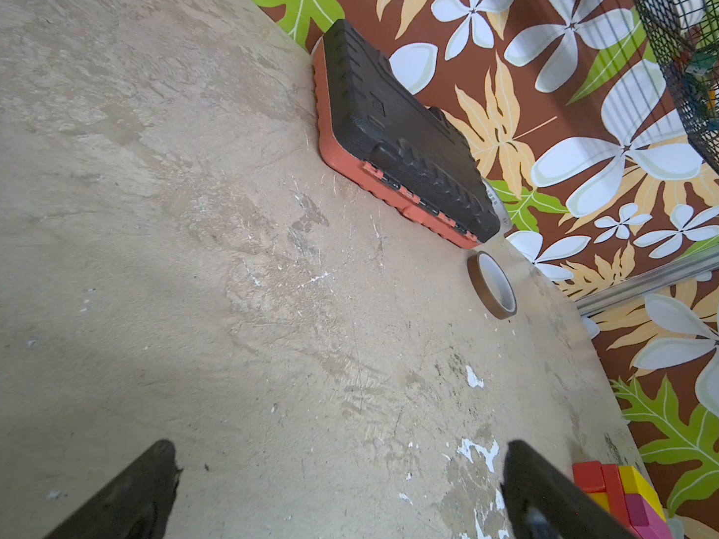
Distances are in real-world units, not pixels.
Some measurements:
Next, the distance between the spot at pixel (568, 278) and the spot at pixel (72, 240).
approximately 90.9 centimetres

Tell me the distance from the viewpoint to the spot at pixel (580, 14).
approximately 43.2 centimetres

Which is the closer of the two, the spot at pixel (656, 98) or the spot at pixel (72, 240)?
the spot at pixel (72, 240)

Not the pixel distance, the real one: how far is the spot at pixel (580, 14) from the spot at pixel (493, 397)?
approximately 44.8 centimetres

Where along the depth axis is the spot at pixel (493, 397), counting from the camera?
approximately 35.6 centimetres

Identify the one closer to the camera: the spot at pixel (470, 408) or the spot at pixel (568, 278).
the spot at pixel (470, 408)

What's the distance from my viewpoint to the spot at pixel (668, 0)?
approximately 30.8 centimetres

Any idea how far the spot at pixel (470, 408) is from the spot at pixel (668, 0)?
approximately 38.0 centimetres

